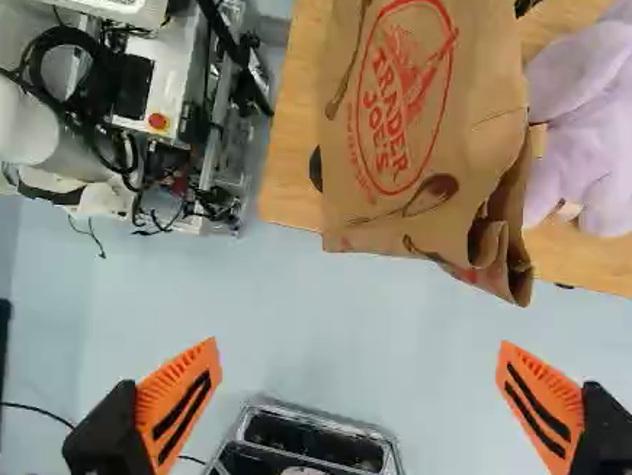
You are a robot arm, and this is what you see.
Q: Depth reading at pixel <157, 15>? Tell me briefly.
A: Approximately 25.8 inches.
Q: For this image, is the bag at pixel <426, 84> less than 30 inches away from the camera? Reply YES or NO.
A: YES.
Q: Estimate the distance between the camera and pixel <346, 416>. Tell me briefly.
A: Estimated at 48.9 inches.
